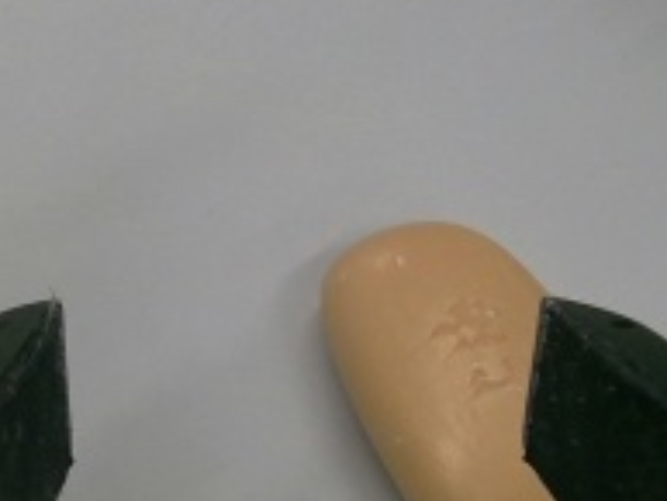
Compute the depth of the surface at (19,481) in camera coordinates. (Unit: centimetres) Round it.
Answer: Approximately 8 centimetres.
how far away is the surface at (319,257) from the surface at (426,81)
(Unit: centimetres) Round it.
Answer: Approximately 8 centimetres.
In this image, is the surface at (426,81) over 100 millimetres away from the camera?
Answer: Yes.
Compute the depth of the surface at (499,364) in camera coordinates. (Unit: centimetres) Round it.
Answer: Approximately 17 centimetres.
